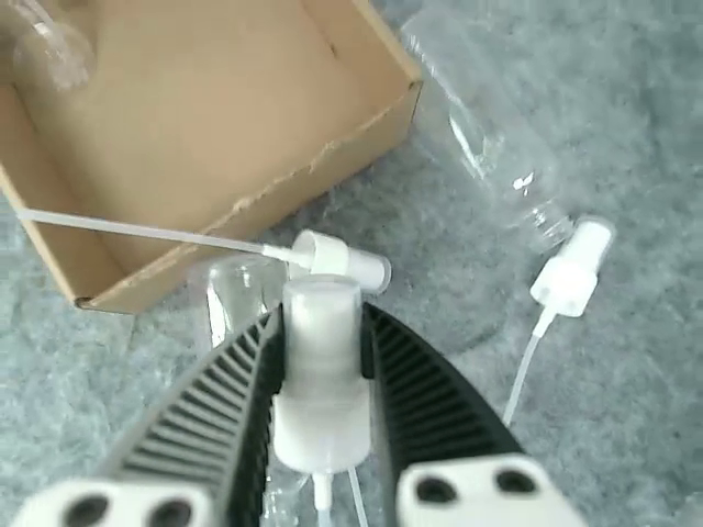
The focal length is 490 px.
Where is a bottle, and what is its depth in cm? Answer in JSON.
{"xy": [472, 129], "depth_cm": 24.0}
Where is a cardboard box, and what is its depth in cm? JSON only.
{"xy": [223, 112], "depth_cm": 24.5}
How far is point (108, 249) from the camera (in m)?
0.228
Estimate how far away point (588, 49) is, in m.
0.247
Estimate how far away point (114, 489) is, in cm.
7.3
